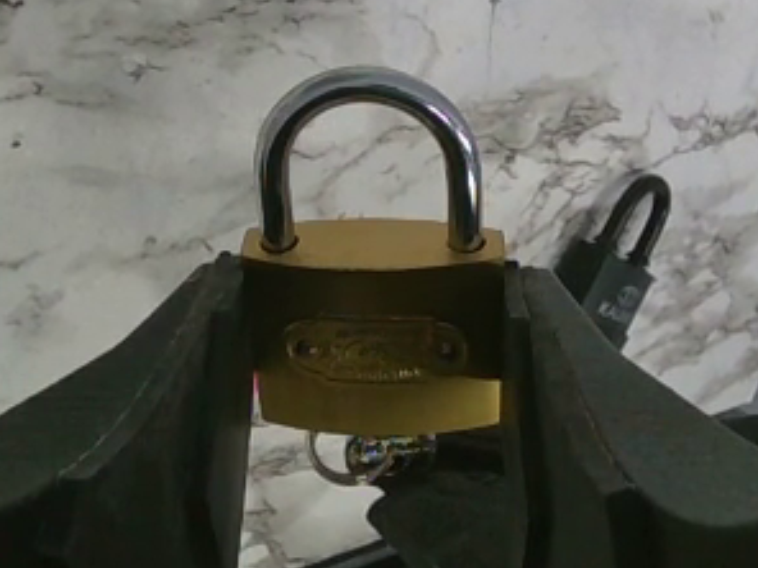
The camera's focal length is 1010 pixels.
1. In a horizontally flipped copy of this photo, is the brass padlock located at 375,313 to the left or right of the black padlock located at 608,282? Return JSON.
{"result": "right"}
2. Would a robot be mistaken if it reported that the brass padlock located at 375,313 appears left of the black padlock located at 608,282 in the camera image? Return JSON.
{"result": "no"}
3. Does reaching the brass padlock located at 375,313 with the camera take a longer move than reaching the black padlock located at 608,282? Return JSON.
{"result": "no"}
